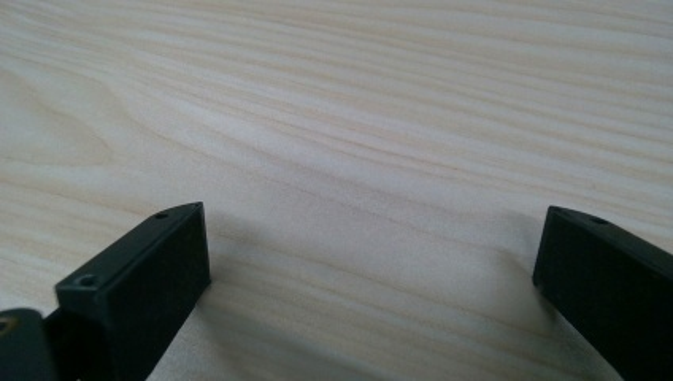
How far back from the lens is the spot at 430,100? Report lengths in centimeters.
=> About 13 centimeters.
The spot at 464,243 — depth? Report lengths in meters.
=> I'd estimate 0.10 meters.
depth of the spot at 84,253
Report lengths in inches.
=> It's roughly 4 inches from the lens.
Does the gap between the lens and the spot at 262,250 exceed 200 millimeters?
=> no
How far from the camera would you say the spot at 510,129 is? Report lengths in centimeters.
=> It's roughly 12 centimeters from the lens.
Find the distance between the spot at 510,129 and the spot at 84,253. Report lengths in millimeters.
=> roughly 142 millimeters
